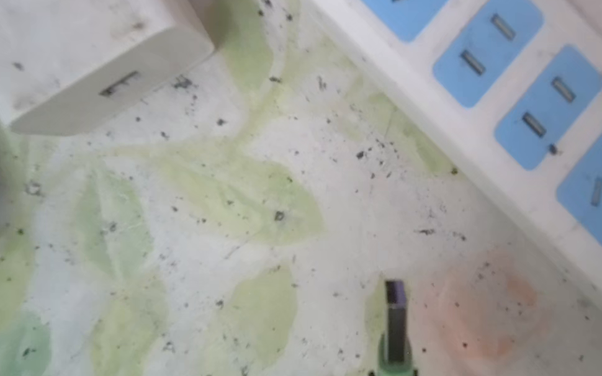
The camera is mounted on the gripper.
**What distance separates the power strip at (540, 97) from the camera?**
The power strip at (540, 97) sits about 0.109 m away.

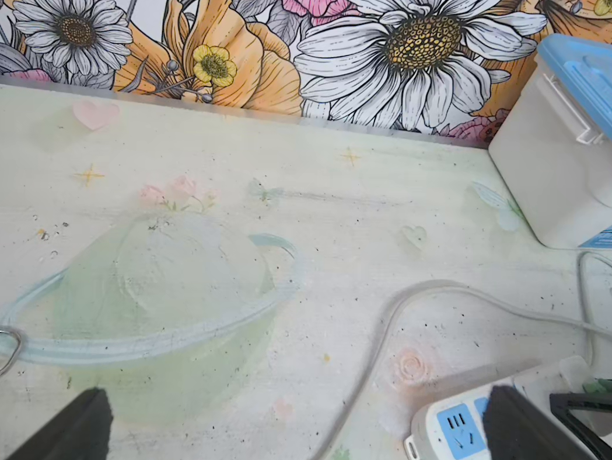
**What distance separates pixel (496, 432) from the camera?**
Pixel (496, 432) sits about 0.098 m away.

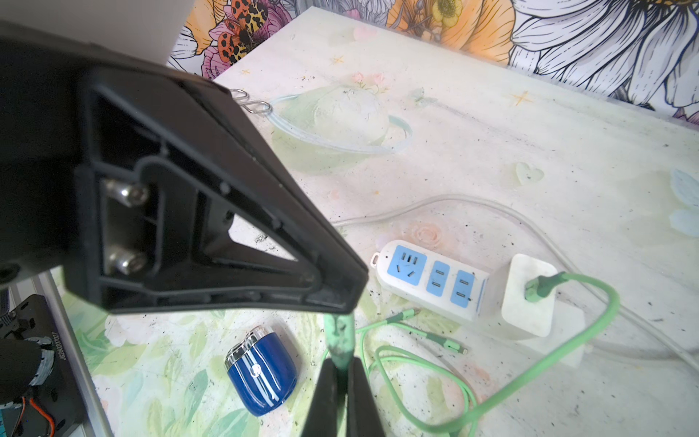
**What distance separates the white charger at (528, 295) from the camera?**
The white charger at (528, 295) sits about 0.181 m away.

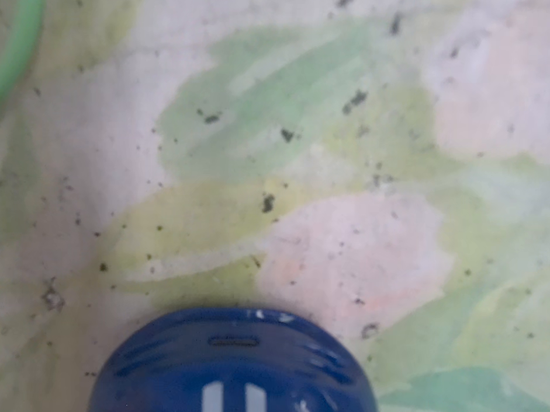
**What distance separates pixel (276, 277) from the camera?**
Pixel (276, 277) sits about 0.085 m away.

